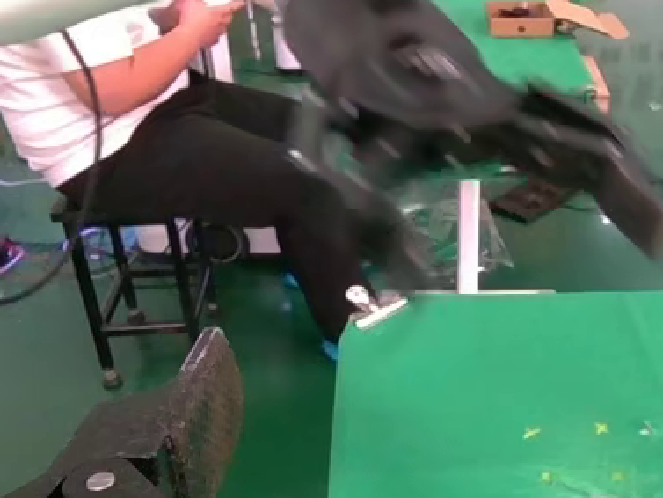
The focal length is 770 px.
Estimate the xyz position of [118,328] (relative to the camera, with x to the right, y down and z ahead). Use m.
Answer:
(-0.537, 0.207, 2.043)

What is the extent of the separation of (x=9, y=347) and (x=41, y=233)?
600 millimetres

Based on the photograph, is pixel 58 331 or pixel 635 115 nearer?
pixel 58 331

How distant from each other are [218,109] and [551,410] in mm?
1311

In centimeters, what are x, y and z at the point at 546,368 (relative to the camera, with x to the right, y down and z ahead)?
(22.7, 12.6, 78.5)

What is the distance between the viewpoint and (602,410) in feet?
2.359

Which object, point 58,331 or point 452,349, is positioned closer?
point 452,349

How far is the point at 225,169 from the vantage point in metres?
1.637

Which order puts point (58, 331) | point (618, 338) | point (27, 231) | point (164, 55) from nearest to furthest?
point (618, 338), point (164, 55), point (58, 331), point (27, 231)

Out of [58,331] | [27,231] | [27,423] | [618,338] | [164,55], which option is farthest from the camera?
[27,231]

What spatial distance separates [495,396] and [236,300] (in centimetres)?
164.5

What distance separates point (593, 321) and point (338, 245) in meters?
1.018

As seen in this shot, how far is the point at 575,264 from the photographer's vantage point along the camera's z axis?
7.582 feet

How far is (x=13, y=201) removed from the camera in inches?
115.09

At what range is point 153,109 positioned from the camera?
1672 millimetres

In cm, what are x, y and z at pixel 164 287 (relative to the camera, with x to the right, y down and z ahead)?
(-47.9, 11.7, 232.2)

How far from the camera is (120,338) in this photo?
85.09 inches

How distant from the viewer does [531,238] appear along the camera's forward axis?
97.64 inches

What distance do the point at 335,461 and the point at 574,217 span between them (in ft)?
6.785

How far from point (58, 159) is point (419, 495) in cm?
116.9

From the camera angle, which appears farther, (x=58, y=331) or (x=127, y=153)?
(x=58, y=331)

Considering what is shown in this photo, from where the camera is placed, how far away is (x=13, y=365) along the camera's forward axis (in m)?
2.106

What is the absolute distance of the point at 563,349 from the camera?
0.810m
